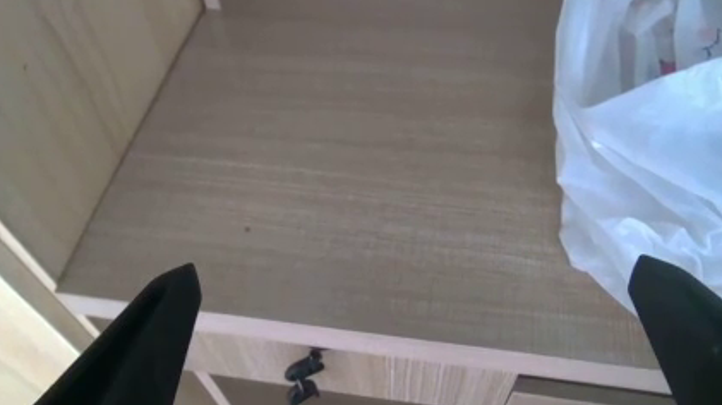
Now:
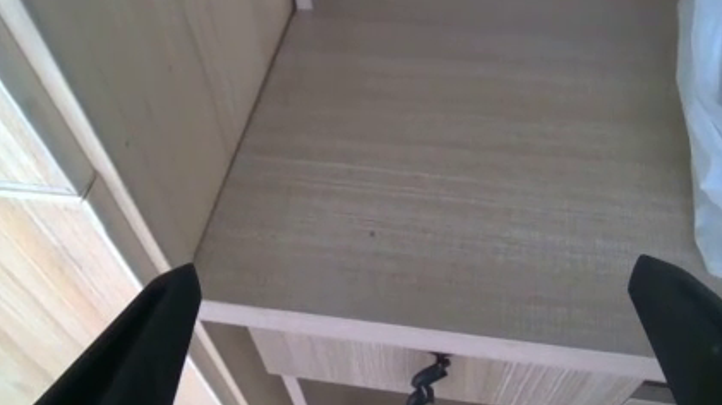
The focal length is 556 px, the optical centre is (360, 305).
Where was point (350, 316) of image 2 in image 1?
[215, 310]
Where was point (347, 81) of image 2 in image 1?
[244, 80]
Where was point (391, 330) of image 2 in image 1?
[255, 323]
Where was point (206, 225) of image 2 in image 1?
[88, 222]
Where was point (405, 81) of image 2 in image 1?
[302, 79]
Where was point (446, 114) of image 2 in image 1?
[337, 111]
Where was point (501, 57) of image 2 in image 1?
[400, 55]
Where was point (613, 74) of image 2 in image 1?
[508, 71]
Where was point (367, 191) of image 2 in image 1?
[249, 187]
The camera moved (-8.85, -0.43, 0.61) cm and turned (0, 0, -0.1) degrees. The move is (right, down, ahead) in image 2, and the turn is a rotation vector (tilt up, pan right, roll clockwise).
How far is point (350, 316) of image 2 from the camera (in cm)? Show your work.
In image 1: (215, 310)
Lens distortion: small
Without the rotation = (215, 310) rotated by (0, 0, 0.1) degrees = (215, 310)
Disparity in x = 215 − 350 = -135 px
Pixels from centre = 215 − 360 = -145 px
Depth = (focal length × move right − pixels from centre × move ahead) / disparity = (556 × (-8.85) − (-145) × 0.61) / (-135) = (-4920.6 − (-88.45)) / (-135) = -4832.15 / (-135) = 35.8 cm
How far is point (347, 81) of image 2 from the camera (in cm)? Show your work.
In image 1: (244, 80)
Lens distortion: small
Without the rotation = (244, 80) rotated by (0, 0, 0.1) degrees = (244, 80)
Disparity in x = 244 − 347 = -103 px
Pixels from centre = 244 − 360 = -116 px
Depth = (focal length × move right − pixels from centre × move ahead) / disparity = (556 × (-8.85) − (-116) × 0.61) / (-103) = (-4920.6 − (-70.76)) / (-103) = -4849.84 / (-103) = 47.1 cm
